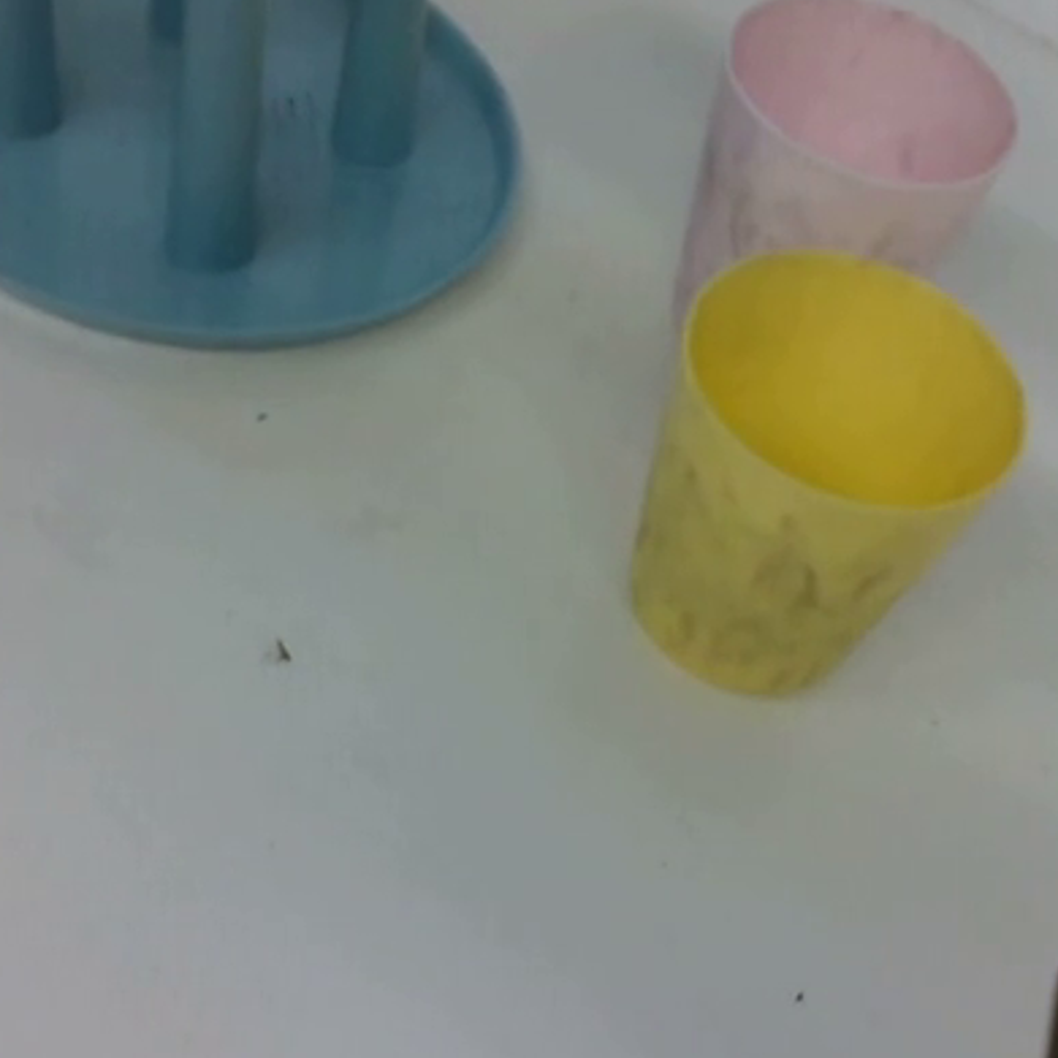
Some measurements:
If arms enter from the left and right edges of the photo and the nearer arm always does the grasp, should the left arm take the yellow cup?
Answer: no
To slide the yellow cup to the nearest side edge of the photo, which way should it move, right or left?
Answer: right
